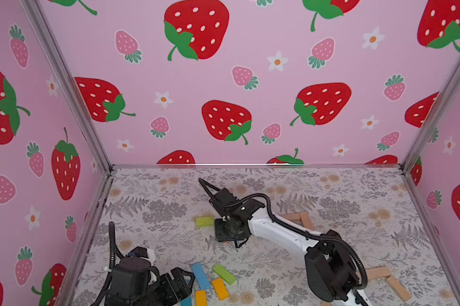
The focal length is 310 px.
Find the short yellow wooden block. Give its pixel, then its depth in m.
(223, 293), 0.904 m
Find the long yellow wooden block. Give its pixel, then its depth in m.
(201, 297), 0.898 m
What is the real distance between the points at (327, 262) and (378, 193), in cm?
59.7
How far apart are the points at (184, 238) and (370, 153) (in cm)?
78.7
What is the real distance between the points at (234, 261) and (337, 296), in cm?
39.8
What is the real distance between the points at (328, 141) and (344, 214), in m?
0.28
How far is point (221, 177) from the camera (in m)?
1.20
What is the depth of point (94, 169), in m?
1.19
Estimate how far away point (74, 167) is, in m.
1.05
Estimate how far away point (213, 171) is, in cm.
121.8
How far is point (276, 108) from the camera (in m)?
1.08
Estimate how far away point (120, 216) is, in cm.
108.4
